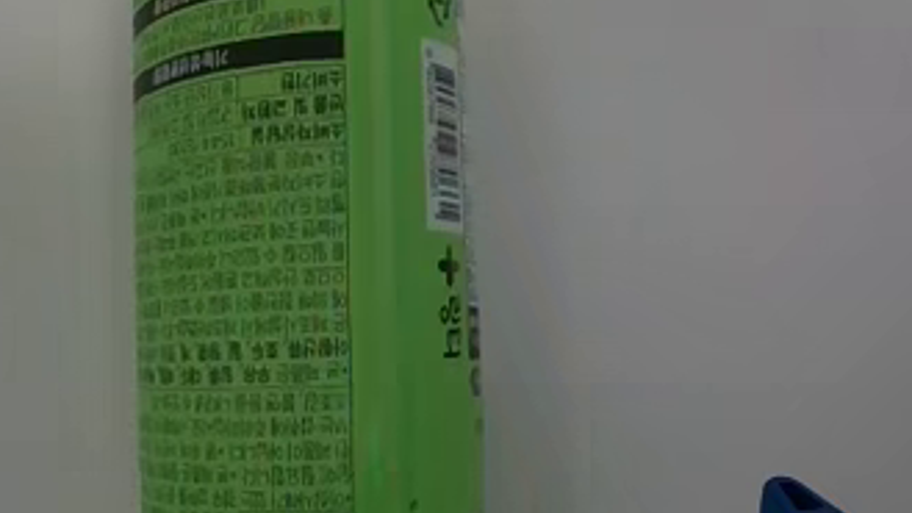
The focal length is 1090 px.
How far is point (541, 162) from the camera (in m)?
0.234
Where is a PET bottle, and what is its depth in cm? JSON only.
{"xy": [303, 431], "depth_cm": 17.4}
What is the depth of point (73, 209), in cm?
23.9
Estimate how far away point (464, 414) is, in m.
0.189
